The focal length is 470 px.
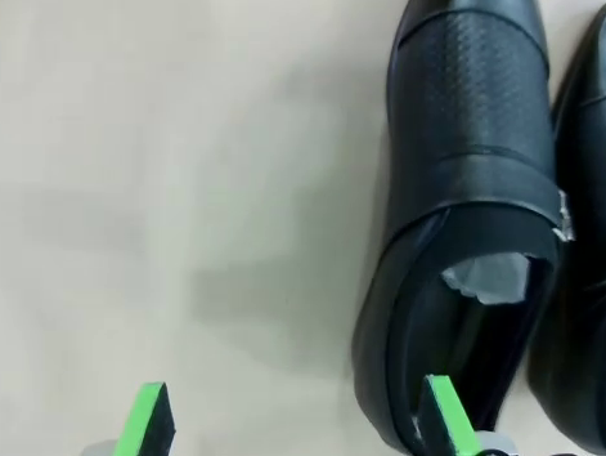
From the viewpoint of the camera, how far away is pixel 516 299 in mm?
193

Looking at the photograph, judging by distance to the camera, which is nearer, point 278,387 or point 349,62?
point 349,62

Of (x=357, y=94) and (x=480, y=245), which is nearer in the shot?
(x=480, y=245)

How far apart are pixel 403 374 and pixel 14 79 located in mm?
251

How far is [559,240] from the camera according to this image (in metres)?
0.172

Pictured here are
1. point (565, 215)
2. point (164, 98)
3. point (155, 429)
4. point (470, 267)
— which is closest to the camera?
point (155, 429)

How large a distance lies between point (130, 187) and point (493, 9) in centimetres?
20.3

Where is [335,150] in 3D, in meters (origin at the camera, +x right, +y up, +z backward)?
(0.017, 0.041, -0.243)

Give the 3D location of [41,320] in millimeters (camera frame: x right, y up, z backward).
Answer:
(-157, -54, -247)

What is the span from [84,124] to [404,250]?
0.176 meters

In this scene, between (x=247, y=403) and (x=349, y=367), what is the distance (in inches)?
2.59

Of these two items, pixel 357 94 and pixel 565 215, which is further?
pixel 357 94

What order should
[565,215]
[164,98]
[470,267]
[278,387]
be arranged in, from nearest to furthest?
1. [565,215]
2. [470,267]
3. [164,98]
4. [278,387]

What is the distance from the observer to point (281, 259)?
252mm

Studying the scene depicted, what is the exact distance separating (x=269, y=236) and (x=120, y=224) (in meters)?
0.082

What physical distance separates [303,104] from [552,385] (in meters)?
0.218

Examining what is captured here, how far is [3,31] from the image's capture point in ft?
0.691

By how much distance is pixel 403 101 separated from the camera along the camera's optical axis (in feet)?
0.671

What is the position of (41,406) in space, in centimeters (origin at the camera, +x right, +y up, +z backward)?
(-17.2, -11.6, -25.8)

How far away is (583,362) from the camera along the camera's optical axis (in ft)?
0.698

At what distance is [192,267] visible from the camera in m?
0.249

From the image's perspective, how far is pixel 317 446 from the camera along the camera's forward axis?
28.0cm

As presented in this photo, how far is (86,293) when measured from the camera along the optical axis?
24.6cm
